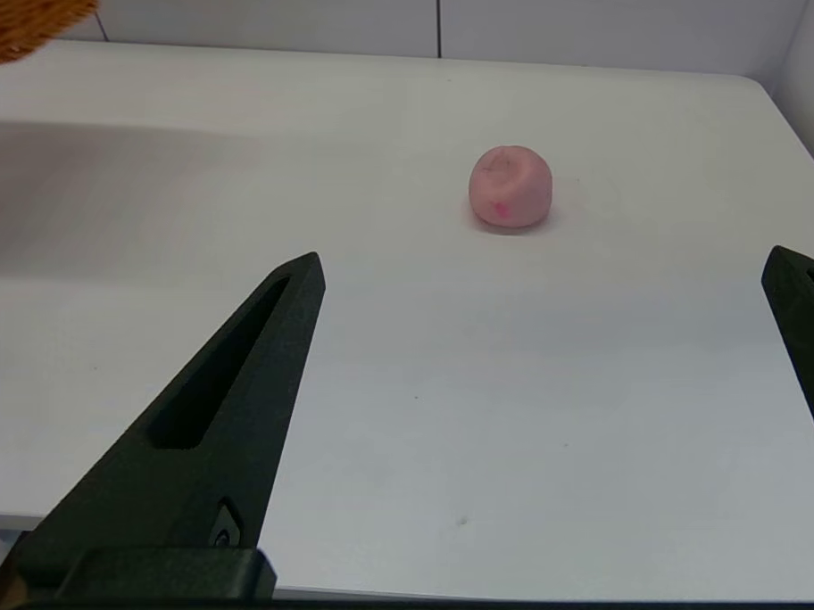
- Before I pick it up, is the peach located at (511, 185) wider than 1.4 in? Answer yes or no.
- yes
